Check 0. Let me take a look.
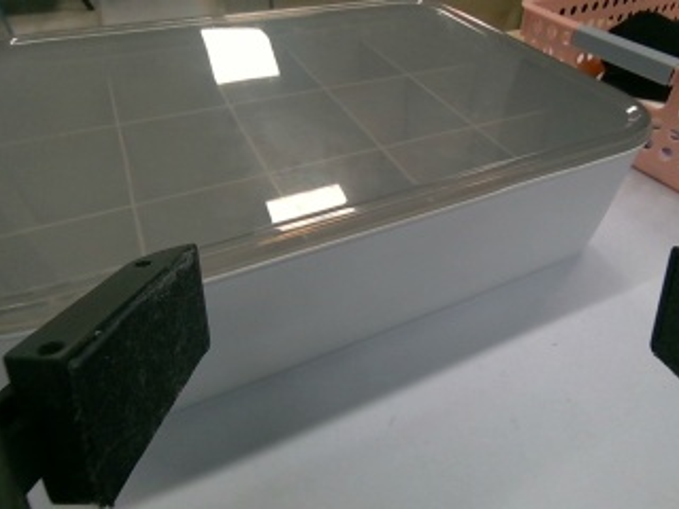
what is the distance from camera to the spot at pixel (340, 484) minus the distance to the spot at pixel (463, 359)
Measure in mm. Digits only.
-38
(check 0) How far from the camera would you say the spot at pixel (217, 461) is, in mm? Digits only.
187
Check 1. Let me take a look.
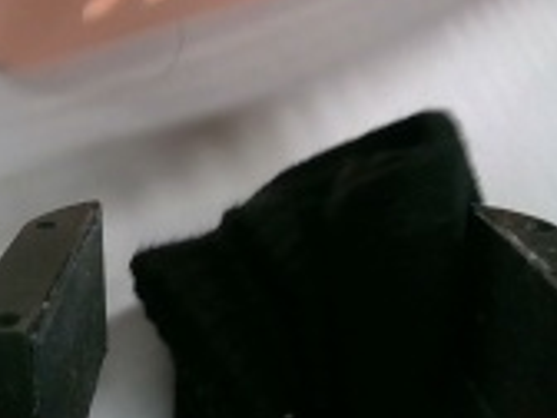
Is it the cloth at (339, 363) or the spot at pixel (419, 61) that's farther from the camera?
spot at pixel (419, 61)
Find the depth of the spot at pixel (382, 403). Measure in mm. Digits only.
89
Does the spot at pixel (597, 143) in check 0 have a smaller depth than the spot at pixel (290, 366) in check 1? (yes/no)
no
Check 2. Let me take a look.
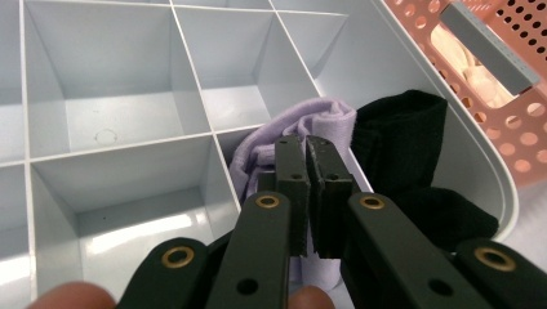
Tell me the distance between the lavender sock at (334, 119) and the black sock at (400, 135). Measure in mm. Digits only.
45
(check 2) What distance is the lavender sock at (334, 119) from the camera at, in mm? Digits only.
101
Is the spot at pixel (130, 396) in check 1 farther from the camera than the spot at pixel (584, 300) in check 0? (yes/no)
no
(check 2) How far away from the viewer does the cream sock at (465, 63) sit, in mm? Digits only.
290
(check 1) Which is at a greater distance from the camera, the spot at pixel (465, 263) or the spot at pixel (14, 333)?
spot at pixel (465, 263)
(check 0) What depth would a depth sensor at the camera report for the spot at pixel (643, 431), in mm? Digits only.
185
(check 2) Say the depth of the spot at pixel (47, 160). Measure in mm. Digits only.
91
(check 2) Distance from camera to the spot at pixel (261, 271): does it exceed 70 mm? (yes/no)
no
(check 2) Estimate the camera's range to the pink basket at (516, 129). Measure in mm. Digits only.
202
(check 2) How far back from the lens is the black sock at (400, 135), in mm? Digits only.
127
